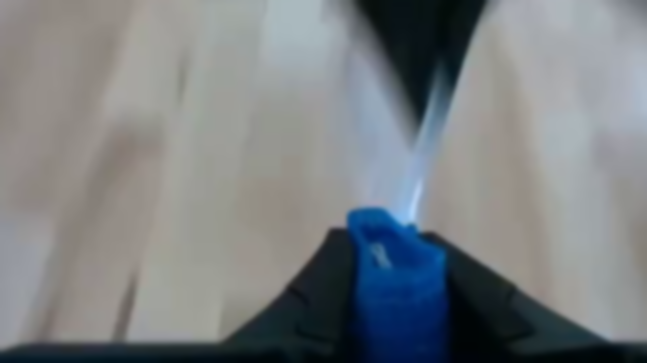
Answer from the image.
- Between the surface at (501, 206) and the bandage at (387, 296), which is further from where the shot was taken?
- The surface at (501, 206)
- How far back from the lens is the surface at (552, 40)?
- 0.455 m
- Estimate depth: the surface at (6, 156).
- 0.245 m
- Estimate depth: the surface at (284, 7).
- 0.358 m
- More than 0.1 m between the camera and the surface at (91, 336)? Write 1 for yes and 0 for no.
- 1
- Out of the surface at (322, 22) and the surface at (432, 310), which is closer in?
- The surface at (432, 310)
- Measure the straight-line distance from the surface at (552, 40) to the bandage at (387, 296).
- 0.477 m
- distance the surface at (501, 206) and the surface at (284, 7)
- 0.232 m
